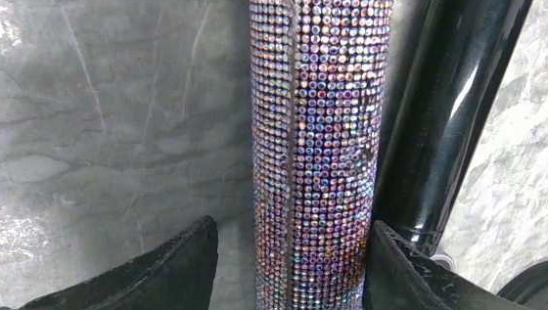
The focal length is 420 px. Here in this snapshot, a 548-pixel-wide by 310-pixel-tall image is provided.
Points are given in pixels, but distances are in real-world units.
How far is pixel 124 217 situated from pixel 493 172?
17.4 cm

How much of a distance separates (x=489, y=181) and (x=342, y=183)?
0.130 metres

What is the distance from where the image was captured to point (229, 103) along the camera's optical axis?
0.468 ft

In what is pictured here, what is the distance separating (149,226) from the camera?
0.476 ft

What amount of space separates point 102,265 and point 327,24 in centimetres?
10.5

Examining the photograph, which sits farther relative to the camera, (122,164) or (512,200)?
(512,200)

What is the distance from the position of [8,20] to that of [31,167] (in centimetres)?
4.0

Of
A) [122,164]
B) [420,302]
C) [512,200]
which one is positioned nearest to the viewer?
[420,302]

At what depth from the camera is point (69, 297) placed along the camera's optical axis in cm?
8.1

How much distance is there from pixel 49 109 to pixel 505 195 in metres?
0.211

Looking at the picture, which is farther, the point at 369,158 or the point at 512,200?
the point at 512,200

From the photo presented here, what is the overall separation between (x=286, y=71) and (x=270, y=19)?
0.013 meters

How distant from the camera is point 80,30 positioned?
121 mm

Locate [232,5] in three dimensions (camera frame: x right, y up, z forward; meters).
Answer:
(-0.012, 0.046, 0.134)

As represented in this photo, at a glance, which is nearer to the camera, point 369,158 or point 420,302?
point 420,302

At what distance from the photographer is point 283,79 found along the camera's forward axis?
110 mm

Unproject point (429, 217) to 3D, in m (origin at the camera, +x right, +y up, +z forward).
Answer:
(0.057, -0.023, 0.150)

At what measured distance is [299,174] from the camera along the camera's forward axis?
115mm

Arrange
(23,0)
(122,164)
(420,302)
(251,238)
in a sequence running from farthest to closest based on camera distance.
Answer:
(251,238) → (122,164) → (23,0) → (420,302)

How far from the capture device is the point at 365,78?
10.9 centimetres

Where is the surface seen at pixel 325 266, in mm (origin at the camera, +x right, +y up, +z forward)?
(15, -33, 123)

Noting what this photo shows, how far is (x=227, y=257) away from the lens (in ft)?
0.527

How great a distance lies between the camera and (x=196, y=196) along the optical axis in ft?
0.487
